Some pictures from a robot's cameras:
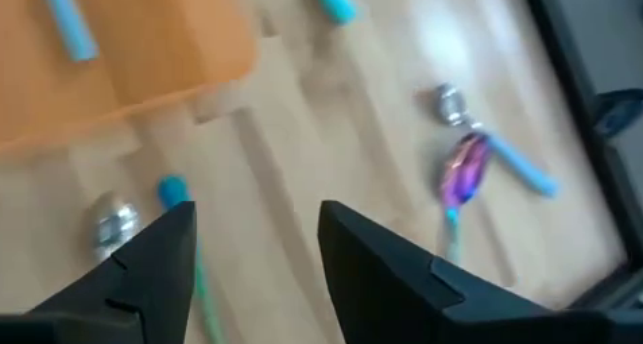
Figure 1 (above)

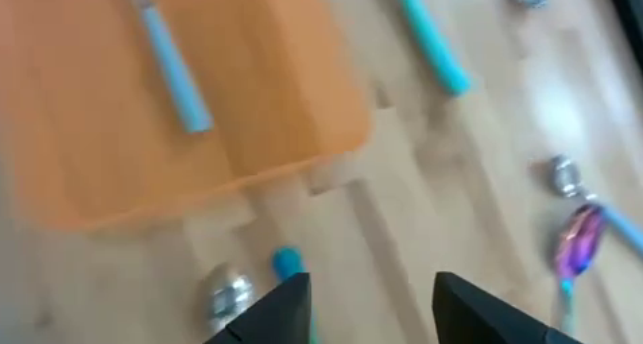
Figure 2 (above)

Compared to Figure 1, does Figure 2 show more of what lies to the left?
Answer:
Yes.
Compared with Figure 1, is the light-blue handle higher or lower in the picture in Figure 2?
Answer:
Lower.
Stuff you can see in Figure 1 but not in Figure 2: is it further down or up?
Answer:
Down.
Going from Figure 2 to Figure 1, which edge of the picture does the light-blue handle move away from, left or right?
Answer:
Right.
